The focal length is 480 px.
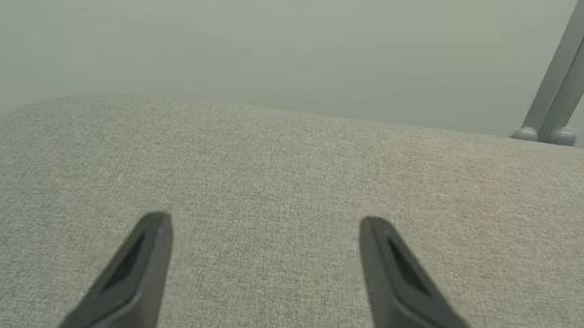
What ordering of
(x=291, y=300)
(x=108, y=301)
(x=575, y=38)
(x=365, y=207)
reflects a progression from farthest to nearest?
(x=575, y=38)
(x=365, y=207)
(x=291, y=300)
(x=108, y=301)

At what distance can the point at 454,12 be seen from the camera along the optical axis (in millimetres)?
629

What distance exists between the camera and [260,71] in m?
0.667

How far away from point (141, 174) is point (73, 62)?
44.0 cm

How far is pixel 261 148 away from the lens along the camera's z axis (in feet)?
1.168

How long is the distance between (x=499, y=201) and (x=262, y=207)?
15.9cm

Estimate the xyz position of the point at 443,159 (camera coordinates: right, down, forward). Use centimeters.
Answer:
(11.2, -0.2, 37.0)

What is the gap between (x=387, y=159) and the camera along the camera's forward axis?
358 millimetres

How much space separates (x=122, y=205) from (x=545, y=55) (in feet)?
1.983

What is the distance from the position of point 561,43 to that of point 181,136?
540 mm

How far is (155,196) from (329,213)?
0.109m

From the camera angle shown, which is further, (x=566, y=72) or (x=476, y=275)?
(x=566, y=72)

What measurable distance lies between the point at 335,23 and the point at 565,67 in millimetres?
312

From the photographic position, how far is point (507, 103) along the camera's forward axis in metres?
0.700

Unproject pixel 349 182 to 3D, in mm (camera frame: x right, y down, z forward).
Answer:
(38, 14, 326)

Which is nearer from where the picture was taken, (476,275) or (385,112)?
(476,275)

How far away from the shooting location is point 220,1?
2.036ft

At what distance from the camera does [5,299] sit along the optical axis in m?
0.214

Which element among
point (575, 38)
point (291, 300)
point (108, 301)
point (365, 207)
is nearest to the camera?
point (108, 301)

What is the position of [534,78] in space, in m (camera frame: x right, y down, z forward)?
(0.326, -0.114, 0.682)

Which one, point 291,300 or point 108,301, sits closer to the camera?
point 108,301

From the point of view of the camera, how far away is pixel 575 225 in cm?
31.1

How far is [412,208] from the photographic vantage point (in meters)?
0.307
